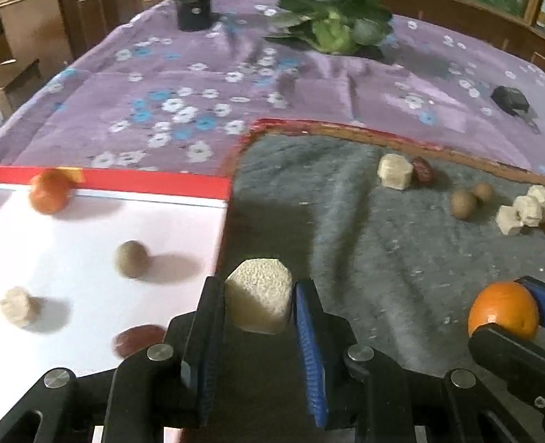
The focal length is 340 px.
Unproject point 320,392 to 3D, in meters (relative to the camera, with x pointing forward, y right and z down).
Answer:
(0.074, 0.012, 0.041)

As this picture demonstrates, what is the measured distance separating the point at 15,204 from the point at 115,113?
15.0cm

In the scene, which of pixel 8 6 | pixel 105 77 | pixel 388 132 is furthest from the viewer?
pixel 8 6

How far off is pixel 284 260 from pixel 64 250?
0.16 metres

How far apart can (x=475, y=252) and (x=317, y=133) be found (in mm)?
175

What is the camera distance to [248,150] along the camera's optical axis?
0.952 feet

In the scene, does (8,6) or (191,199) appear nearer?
(191,199)

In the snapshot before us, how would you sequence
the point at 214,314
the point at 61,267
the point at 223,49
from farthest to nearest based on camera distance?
the point at 223,49 > the point at 61,267 > the point at 214,314

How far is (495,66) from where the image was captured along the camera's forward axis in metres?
0.50

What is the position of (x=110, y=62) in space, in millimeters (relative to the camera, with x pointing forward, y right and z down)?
(406, -226, -223)

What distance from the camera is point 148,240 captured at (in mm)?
226

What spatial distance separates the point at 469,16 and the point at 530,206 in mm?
1283

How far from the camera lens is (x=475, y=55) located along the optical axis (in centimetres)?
52.1

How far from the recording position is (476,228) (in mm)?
257

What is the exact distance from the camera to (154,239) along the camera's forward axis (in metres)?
0.23

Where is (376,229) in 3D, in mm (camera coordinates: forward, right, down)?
(250, 79, 6)

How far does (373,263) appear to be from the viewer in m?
0.23

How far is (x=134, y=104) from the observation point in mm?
346

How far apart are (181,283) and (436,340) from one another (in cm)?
16.8

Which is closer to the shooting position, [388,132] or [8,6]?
[388,132]

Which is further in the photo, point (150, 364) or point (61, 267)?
point (61, 267)

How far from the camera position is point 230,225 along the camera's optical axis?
0.24m

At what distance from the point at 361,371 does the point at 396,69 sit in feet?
1.41
